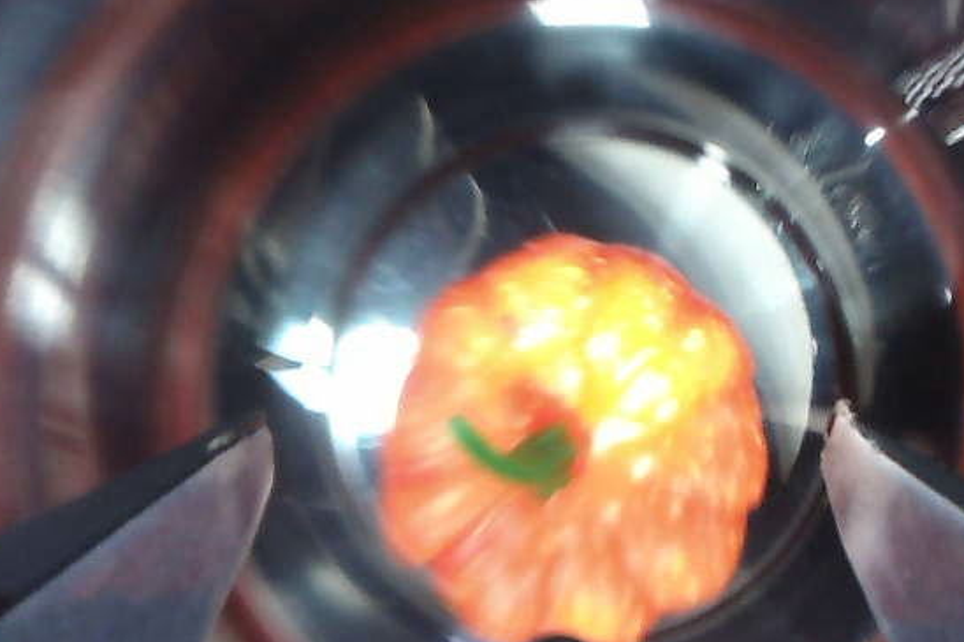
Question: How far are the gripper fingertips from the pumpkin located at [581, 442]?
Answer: Around 0.8 cm

